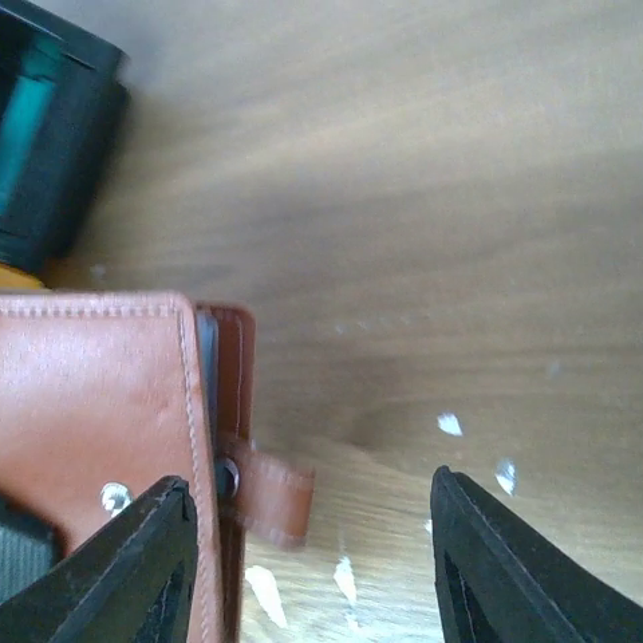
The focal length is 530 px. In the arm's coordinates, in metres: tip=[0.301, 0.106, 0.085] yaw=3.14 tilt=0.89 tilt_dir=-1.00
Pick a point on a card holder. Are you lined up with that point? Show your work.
Card holder: pixel (82, 395)
Going straight down, the gripper lands at: (455, 484)
Gap right in the picture ≈ -0.057 m
Gap up in the picture ≈ 0.022 m
Picture right, in the arm's axes = (cos(yaw), sin(yaw)) = (cos(3.14), sin(3.14)) = (-1.000, 0.002)
Picture up, in the arm's axes = (-sin(yaw), cos(yaw)) = (-0.002, -1.000)
Move = gap right * picture right + gap up * picture up = -0.057 * (-1.000, 0.002) + 0.022 * (-0.002, -1.000) = (0.057, -0.022) m
Target = tip + move = (0.301, 0.106) + (0.057, -0.022) = (0.358, 0.084) m
Distance to move = sqrt(0.057^2 + (-0.022)^2) = 0.061 m
Lined up (within 0.02 m)? 0.061 >= 0.02, so no
